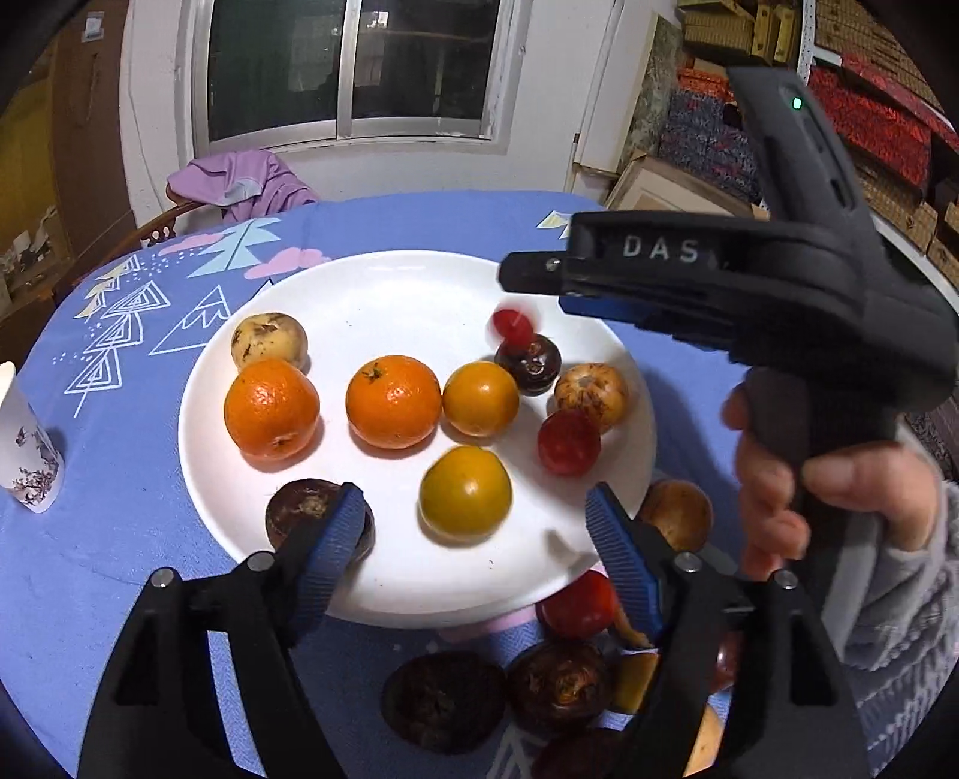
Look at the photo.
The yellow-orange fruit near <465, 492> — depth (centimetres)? 13.1 cm
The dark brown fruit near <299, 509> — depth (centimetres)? 12.2 cm
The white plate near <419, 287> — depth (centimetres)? 26.5 cm
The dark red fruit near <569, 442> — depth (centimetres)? 16.4 cm
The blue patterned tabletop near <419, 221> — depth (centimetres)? 39.1 cm
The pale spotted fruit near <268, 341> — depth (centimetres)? 17.0 cm
